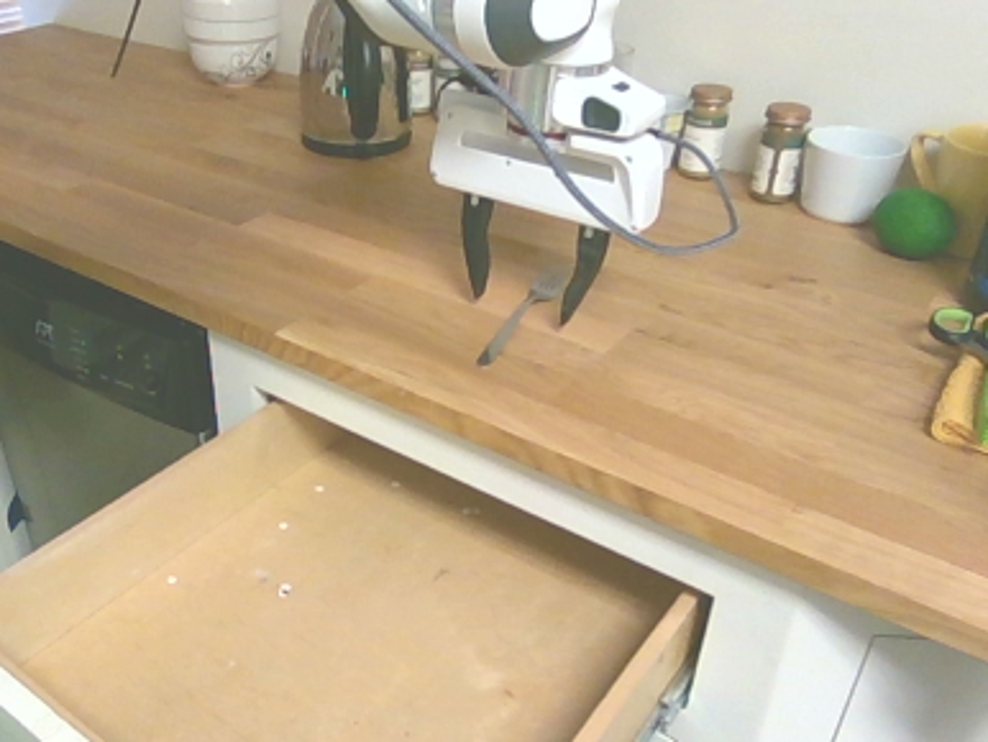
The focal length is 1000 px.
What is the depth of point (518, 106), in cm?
76.4
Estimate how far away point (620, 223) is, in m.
0.776
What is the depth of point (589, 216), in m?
0.790
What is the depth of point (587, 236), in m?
0.806
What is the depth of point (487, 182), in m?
0.837
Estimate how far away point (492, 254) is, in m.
0.890
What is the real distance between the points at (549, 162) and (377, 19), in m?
0.181
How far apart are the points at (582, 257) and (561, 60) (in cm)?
16.1
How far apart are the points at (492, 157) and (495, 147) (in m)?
0.008
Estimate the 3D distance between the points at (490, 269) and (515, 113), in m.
0.166
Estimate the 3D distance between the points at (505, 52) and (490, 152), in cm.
16.2
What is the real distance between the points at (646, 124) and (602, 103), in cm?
3.6
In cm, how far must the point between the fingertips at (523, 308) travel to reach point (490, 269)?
4.6
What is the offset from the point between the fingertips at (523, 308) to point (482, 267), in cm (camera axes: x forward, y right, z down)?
-0.2, -3.6, -3.6
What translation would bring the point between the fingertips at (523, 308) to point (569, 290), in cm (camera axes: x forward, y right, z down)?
-4.9, 3.0, -1.1
